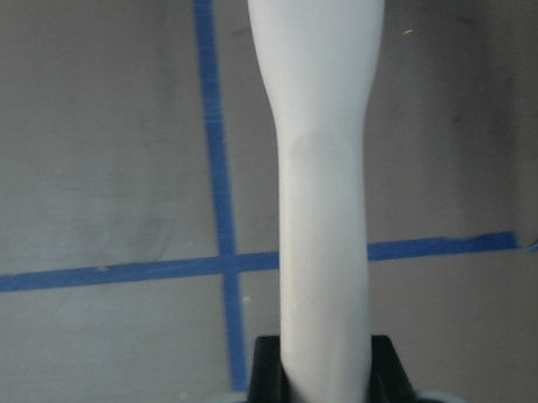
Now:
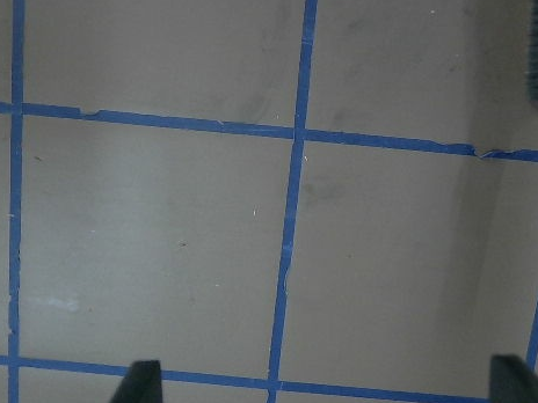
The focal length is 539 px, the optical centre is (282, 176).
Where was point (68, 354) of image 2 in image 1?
out of view
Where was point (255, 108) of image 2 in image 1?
[153, 236]
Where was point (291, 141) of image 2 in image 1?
[220, 277]
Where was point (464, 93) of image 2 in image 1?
[481, 154]
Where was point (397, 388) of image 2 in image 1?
out of view
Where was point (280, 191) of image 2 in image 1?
[218, 355]
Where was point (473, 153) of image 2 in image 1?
[514, 245]
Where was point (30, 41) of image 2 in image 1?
out of view
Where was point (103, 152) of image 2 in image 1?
out of view
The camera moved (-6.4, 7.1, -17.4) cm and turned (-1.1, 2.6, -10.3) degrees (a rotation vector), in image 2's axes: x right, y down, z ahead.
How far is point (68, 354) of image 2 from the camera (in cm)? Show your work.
Same point in image 1: out of view, so can't triangulate
Estimated depth ≈ 50.2 cm
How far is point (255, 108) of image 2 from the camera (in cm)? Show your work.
Same point in image 1: (153, 236)
Lens distortion: small
With the camera's turn undone = (153, 236) rotated by (1.1, -2.6, 10.3) degrees = (119, 200)
Disparity in x = 119 - 255 = -136 px
Pixels from centre = 119 - 282 = -163 px
Depth = (focal length · move right - pixels from centre · move ahead) / disparity = (539 · (-6.4) - (-163) · (-17.4)) / (-136) = (-3449.6 - 2836.2) / (-136) = -6285.8 / (-136) = 46.2 cm
